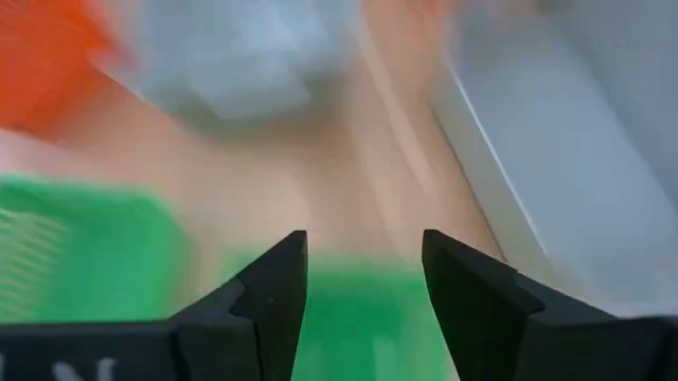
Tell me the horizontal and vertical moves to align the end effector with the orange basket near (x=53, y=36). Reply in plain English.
About 21.3 cm left and 7.3 cm up.
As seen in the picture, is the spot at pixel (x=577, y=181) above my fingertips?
Yes.
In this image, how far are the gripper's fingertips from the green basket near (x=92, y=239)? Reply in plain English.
About 21.8 cm.
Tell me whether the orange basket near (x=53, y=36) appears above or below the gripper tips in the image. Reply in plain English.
The orange basket near (x=53, y=36) appears above the gripper tips in the image.
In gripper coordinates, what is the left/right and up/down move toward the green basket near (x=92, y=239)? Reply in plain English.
The gripper should go 18.0 cm left and 5.8 cm down.
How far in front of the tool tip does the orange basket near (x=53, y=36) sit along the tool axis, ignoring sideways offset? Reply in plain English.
Close to 16.6 cm.
